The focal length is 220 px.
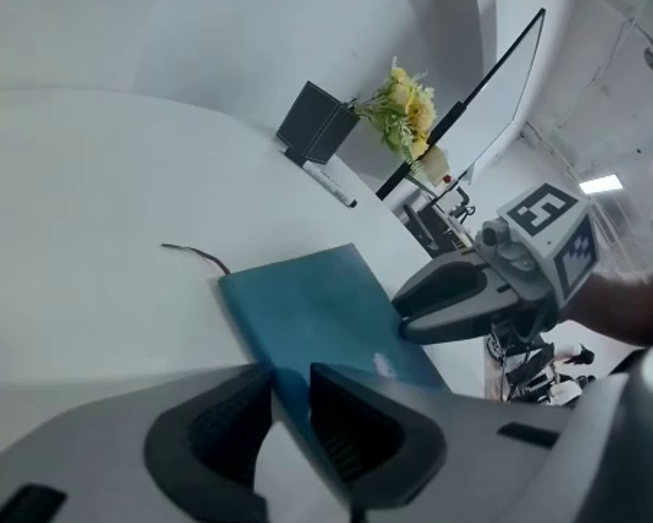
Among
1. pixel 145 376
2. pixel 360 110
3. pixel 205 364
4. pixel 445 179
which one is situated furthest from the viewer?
pixel 445 179

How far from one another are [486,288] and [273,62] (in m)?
0.630

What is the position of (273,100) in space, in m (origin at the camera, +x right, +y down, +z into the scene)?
(-0.134, -0.457, 0.518)

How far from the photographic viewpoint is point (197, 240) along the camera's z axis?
0.425ft

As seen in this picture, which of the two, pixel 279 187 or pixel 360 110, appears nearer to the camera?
pixel 279 187

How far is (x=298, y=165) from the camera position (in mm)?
337

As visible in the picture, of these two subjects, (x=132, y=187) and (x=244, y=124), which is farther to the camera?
(x=244, y=124)

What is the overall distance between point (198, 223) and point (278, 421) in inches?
5.43

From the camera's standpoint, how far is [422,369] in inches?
6.73

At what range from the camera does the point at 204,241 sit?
0.133 metres

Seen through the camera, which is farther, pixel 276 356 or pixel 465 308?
pixel 465 308

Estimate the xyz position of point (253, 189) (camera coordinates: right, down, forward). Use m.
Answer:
(-0.074, -0.075, 0.211)

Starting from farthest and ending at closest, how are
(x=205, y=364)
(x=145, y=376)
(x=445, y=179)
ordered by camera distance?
(x=445, y=179) > (x=205, y=364) > (x=145, y=376)

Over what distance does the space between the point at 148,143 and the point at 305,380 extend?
9.64 inches

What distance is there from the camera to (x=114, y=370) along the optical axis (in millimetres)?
60

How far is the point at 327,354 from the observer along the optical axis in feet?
0.426

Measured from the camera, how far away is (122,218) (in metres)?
0.099

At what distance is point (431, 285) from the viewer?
223 mm

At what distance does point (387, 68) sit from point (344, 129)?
0.579 metres

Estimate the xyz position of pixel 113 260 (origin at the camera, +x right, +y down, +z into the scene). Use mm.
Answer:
(-113, 0, 83)

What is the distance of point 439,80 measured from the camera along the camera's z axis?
2.779 ft

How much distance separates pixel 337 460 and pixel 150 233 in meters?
0.161

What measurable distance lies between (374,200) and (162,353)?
1.622ft
